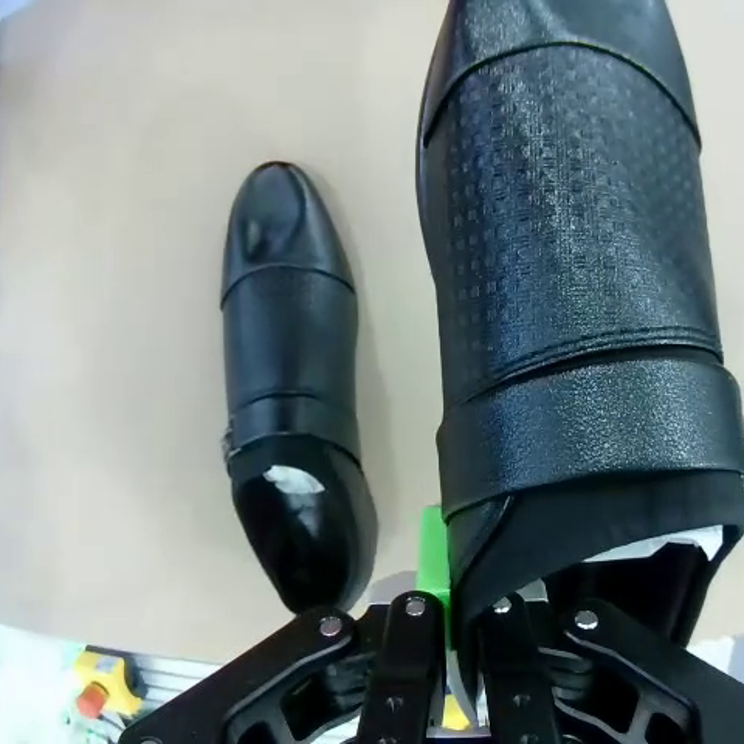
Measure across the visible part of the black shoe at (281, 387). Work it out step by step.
Actual size: about 7.4 cm
Endpoints: (227, 393), (354, 381)
Apparent size = sqrt((354 - 227)^2 + (393 - 381)^2) = 128 px
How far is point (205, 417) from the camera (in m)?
0.37
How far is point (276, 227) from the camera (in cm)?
30.7
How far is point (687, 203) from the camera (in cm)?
11.4
